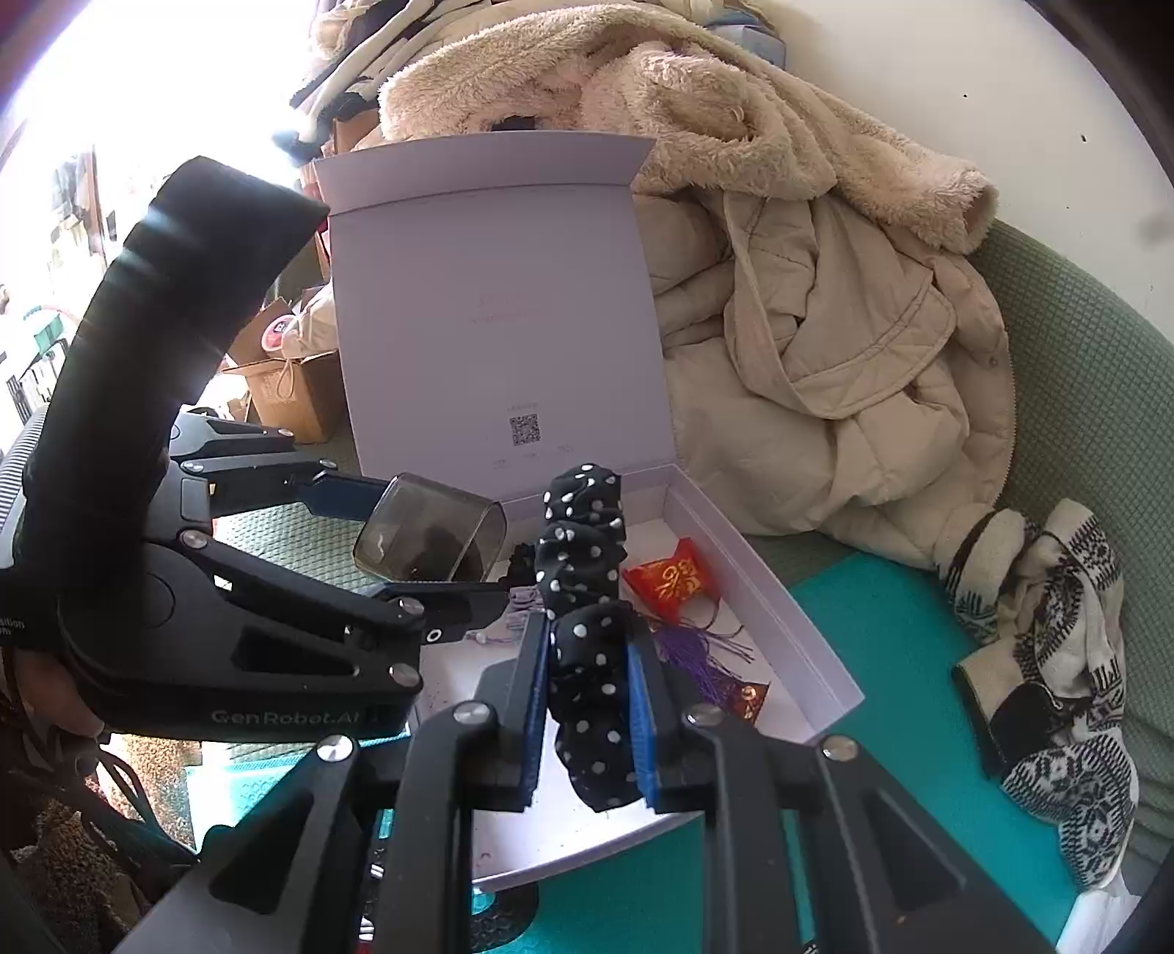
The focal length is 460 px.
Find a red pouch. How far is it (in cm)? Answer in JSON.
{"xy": [662, 584], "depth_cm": 29.5}
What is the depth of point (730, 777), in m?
0.059
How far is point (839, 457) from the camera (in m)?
0.313
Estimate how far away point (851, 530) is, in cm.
34.5
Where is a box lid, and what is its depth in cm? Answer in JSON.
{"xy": [499, 339], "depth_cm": 28.4}
